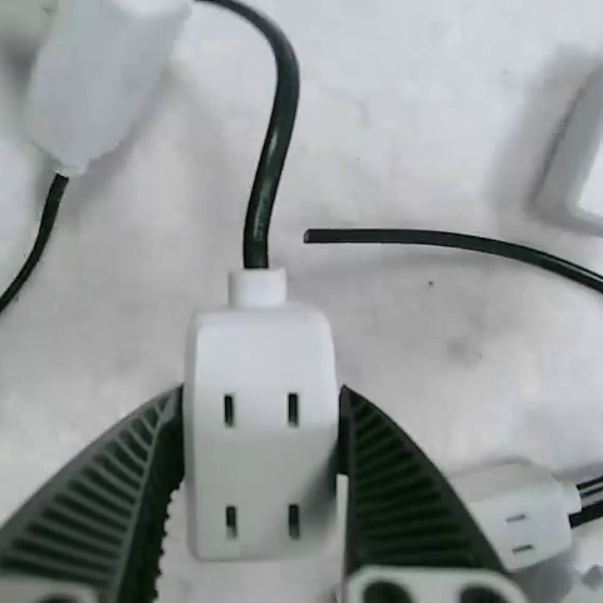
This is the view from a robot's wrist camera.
> How wide does the hand have to open to take the white two-prong plug @ (260,382) in mm?
Around 31 millimetres across.
> The white two-prong plug @ (260,382) — real length in mm?
I'd guess 58 millimetres.
> Depth of the white two-prong plug @ (260,382) from the viewer in mm?
Its depth is about 113 millimetres.
